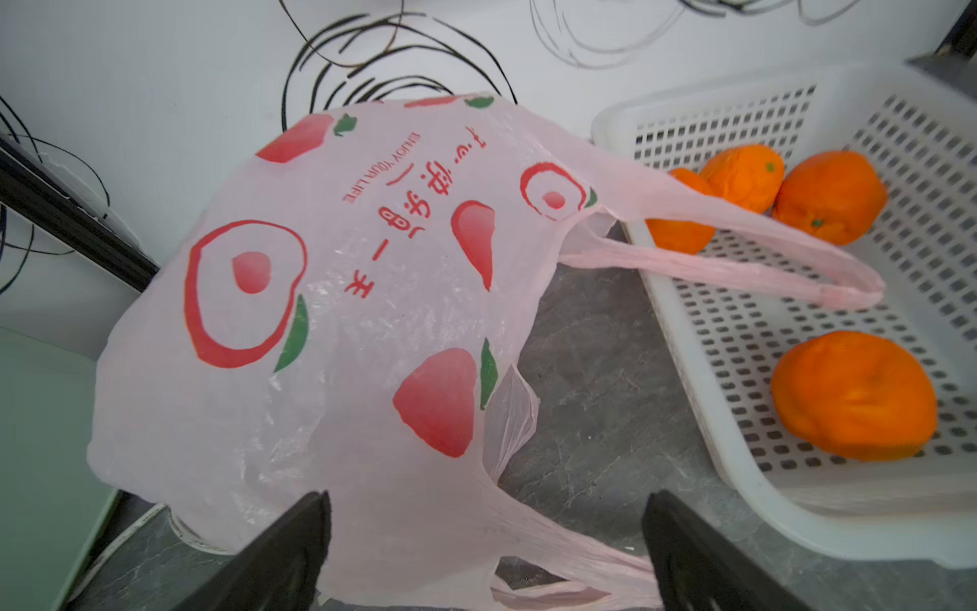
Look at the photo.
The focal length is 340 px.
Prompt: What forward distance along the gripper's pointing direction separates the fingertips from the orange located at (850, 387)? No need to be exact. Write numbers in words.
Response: Ninety-eight millimetres

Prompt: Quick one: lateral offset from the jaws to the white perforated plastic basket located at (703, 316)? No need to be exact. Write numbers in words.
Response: Right by two hundred one millimetres

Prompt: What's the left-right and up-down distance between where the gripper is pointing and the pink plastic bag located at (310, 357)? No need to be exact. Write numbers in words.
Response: Left by seventy-six millimetres and up by four millimetres

